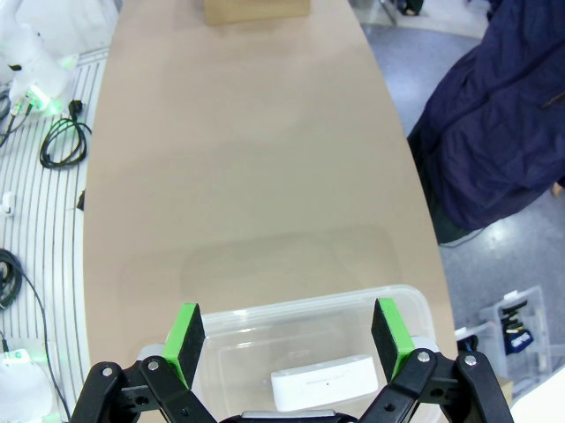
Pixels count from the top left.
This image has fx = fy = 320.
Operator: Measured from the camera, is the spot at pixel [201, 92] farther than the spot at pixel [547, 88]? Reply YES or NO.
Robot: YES
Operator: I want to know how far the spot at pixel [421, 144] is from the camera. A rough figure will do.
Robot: 711 mm
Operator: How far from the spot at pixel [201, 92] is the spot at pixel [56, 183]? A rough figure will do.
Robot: 432 mm
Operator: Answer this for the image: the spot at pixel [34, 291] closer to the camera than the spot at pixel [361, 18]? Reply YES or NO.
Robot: YES
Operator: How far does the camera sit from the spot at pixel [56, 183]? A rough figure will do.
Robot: 649 mm
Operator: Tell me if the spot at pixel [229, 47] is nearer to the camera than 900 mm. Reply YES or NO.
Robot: YES
